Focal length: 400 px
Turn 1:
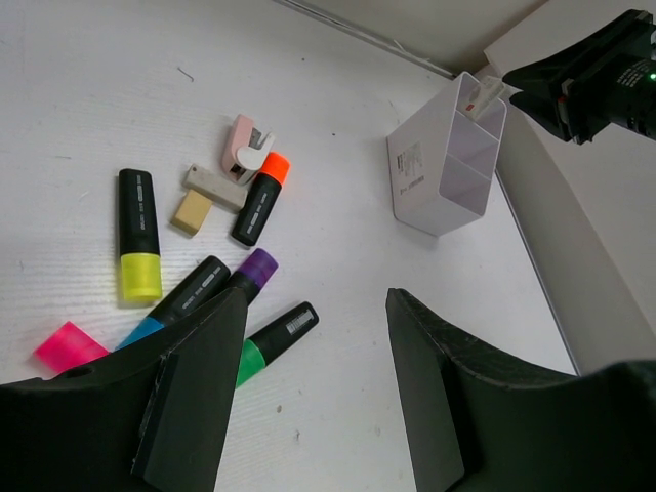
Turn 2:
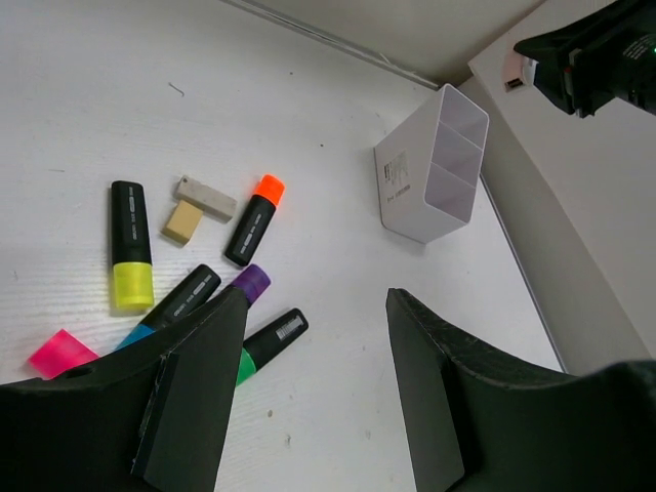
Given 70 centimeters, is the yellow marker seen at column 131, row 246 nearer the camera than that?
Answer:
yes
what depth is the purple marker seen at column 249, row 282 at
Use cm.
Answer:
35.1
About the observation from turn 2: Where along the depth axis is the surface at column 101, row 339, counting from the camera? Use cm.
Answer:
27.6
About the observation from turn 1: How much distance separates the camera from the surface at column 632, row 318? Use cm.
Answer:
66.7
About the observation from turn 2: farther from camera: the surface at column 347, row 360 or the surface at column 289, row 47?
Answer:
surface at column 289, row 47
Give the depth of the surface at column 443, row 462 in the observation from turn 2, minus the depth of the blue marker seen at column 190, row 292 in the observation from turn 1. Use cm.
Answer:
-22.5
